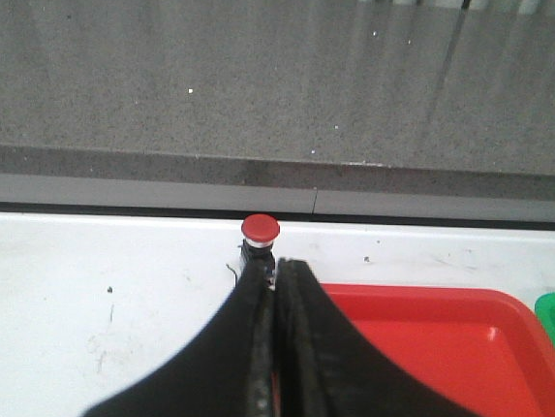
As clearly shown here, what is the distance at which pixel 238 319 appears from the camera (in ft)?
0.295

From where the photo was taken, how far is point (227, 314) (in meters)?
0.093

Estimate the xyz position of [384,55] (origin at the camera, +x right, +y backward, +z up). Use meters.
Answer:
(0.180, -0.796, 0.258)

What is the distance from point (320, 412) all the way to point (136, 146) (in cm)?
49.7

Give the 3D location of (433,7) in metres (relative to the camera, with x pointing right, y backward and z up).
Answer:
(0.349, -1.050, 0.450)

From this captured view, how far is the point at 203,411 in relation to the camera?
0.061 metres

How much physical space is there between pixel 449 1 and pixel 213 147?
0.809 metres

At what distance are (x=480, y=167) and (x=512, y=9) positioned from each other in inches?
29.32

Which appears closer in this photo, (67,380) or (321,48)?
(67,380)

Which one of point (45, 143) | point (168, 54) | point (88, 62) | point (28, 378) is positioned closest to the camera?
point (28, 378)

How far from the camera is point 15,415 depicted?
39.1 cm

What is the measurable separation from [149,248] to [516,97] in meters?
0.567

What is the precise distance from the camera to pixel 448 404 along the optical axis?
6.4cm

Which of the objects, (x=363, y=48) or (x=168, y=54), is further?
(x=363, y=48)

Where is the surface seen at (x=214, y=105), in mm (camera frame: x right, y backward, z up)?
(-82, -614, 135)

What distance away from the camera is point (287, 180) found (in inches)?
21.67

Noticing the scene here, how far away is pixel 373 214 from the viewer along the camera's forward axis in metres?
0.609

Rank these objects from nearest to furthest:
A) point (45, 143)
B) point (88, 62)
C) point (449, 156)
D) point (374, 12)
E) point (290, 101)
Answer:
point (45, 143) → point (449, 156) → point (290, 101) → point (88, 62) → point (374, 12)

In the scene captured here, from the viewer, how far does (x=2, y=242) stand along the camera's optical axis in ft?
1.739

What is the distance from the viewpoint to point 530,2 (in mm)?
1071

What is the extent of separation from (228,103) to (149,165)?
151 millimetres

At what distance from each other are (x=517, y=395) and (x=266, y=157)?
0.331 meters

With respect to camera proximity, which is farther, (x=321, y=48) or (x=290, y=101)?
(x=321, y=48)
